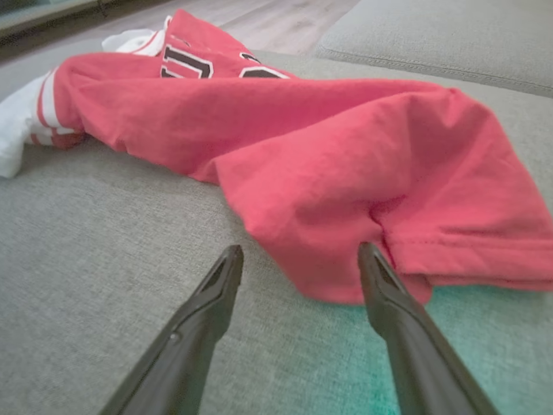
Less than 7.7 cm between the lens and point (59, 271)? No.
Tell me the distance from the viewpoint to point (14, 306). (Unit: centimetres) Approx. 13.2 cm.
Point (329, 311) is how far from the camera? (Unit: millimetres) Approx. 113 mm.
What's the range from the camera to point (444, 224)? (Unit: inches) Approx. 4.4 in.
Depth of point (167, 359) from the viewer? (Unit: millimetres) Approx. 64 mm.
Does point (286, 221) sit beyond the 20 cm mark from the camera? No.
